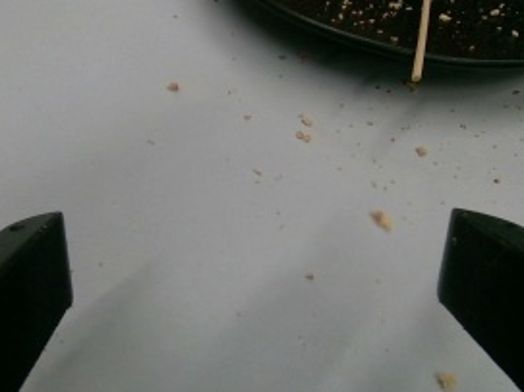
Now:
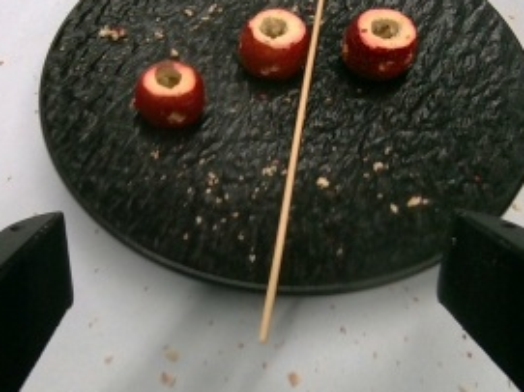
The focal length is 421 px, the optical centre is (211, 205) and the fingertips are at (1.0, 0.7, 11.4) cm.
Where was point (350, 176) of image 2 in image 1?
[473, 10]
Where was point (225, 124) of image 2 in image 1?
out of view
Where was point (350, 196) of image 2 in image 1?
[473, 25]
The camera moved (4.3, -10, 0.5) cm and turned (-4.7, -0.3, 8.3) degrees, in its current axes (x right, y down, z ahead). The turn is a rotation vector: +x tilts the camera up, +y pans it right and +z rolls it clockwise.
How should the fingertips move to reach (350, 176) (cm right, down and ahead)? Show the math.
Same point in image 1: (473, 10)
Lens distortion: small
Without the rotation = (473, 10) rotated by (4.7, 0.3, -8.3) degrees = (453, -73)
Parallax in y = -73 - 176 = -249 px
Pixels from centre = -73 - 205 = -278 px
Depth = (focal length * move down - pixels from centre * move ahead) / parallax = (421 * (-10) - (-278) * 0.5) / (-249) = (-4210 - (-139)) / (-249) = -4071 / (-249) = 16.3 cm
Right of the camera = (x - centre x) * depth / focal length = (350 - 211) * 16.3 / 421 = 5.4 cm
Down from the camera = (y - centre y) * depth / focal length = (176 - 205) * 16.3 / 421 = -1.1 cm
Offset = (right, down, depth) - fingertips = (5.4, -1.1, 16.3) - (1.0, 0.7, 11.4) = (4.4, -1.8, 4.9) cm
Between the fingers? no
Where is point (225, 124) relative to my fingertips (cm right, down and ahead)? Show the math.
Same point in image 1: out of view, so can't triangulate
Depth by eye: about 18.3 cm
Right of the camera = (x - centre x) * depth / focal length = (225 - 211) * 18.3 / 421 = 0.6 cm
Down from the camera = (y - centre y) * depth / focal length = (124 - 205) * 18.3 / 421 = -3.5 cm
Offset = (right, down, depth) - fingertips = (0.6, -3.5, 18.3) - (1.0, 0.7, 11.4) = (-0.4, -4.2, 6.9) cm
Between the fingers? no
